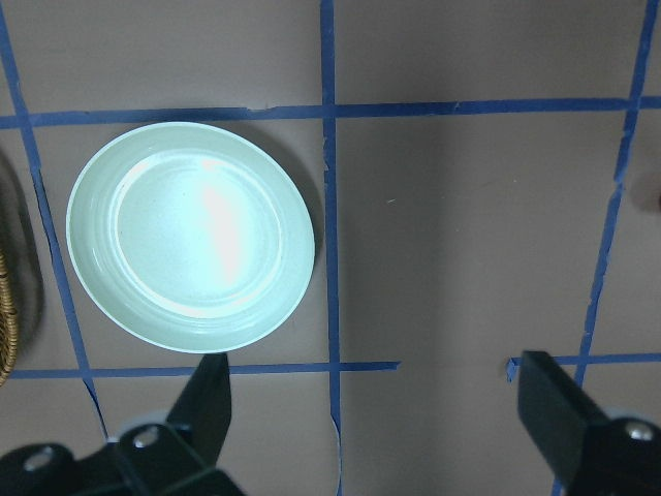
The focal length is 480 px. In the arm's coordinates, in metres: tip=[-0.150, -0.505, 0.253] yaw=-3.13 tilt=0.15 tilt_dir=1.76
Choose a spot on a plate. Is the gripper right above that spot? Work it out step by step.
Plate: pixel (191, 242)
Spot straight below the gripper: (350, 188)
Gap right in the image ≈ -0.134 m
Gap up in the image ≈ -0.041 m
Image right, in the arm's axes = (cos(yaw), sin(yaw)) = (cos(-3.13), sin(-3.13)) = (-1.000, -0.012)
Image up, in the arm's axes = (-sin(yaw), cos(yaw)) = (0.012, -1.000)
Move = gap right × image right + gap up × image up = -0.134 × (-1.000, -0.012) + (-0.041) × (0.012, -1.000) = (0.134, 0.043) m
New position = tip + move = (-0.150, -0.505) + (0.134, 0.043) = (-0.016, -0.462) m
Distance to move = √(0.134² + 0.043²) = 0.141 m
Lined up (within 0.02 m)? 0.141 ≥ 0.02, so no
